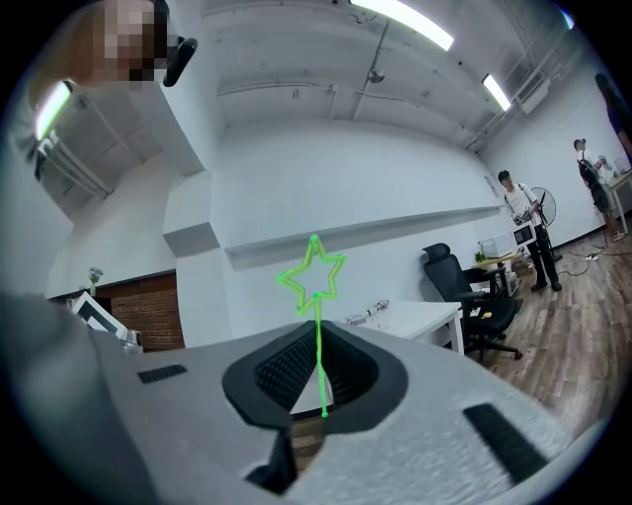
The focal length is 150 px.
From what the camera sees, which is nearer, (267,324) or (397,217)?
(267,324)

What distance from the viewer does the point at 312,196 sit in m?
1.231

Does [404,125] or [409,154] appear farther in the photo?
[404,125]

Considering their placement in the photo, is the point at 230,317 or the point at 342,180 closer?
the point at 230,317

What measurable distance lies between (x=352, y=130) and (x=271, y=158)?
46.71 inches

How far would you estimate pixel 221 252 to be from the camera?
973 mm

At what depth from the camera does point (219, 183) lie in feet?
3.820

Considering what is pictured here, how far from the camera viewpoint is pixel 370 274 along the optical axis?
49.72 inches

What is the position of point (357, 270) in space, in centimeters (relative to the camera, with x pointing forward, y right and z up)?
(125.9, 35.4, -18.6)

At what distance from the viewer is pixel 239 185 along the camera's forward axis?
1183 mm

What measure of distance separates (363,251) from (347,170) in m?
0.828

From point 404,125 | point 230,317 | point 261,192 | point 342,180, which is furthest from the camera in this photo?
point 404,125

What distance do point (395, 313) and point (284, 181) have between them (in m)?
1.375

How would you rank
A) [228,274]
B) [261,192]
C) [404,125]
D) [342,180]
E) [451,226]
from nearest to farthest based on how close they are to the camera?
1. [228,274]
2. [261,192]
3. [342,180]
4. [451,226]
5. [404,125]

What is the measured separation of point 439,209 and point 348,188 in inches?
45.73

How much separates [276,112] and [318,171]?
112.5 centimetres

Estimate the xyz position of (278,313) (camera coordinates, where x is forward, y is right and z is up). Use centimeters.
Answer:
(107.6, -29.4, -49.3)

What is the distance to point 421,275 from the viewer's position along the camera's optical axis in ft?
4.352

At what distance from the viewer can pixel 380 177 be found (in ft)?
4.677

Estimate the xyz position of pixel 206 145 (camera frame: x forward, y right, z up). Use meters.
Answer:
(1.015, -1.013, 0.956)

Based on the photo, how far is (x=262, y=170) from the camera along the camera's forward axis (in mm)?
1262

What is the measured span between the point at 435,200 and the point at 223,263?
2.258 metres

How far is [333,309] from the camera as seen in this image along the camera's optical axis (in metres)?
1.134
